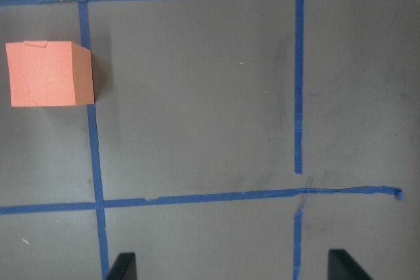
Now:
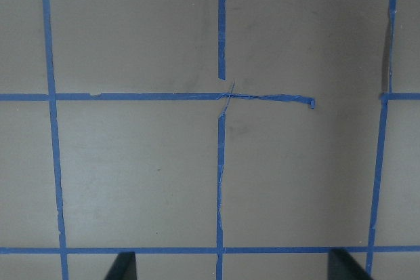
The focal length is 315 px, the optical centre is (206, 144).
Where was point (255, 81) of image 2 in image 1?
[335, 173]
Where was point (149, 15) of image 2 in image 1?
[214, 106]
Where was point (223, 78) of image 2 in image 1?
[300, 173]
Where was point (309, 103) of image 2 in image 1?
[396, 194]
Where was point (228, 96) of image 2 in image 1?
[306, 192]
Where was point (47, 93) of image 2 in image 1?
[93, 200]
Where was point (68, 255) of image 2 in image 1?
out of view
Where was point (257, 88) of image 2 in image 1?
[338, 181]
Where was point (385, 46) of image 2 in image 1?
out of view
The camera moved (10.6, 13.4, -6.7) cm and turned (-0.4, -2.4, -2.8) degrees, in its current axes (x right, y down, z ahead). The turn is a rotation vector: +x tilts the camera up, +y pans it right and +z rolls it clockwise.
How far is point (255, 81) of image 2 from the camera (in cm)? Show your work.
Match in image 1: (335, 173)
Lens distortion: small
Without the rotation = (335, 173) rotated by (0.4, 2.4, 2.8) degrees = (349, 178)
Disparity in y = 178 − 81 = 97 px
Pixels from centre = 178 − 144 = 34 px
Depth = (focal length × move down − pixels from centre × move ahead) ÷ disparity = (315 × 13.4 − 34 × (-6.7)) ÷ 97 = (4221 − (-227.8)) ÷ 97 = 4448.8 ÷ 97 = 45.9 cm
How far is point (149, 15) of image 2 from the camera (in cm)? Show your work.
Match in image 1: (214, 106)
Lens distortion: small
Without the rotation = (214, 106) rotated by (0.4, 2.4, 2.8) degrees = (229, 104)
Disparity in y = 104 − 15 = 89 px
Pixels from centre = 104 − 144 = -40 px
Depth = (focal length × move down − pixels from centre × move ahead) ÷ disparity = (315 × 13.4 − (-40) × (-6.7)) ÷ 89 = (4221 − 268) ÷ 89 = 3953 ÷ 89 = 44.4 cm
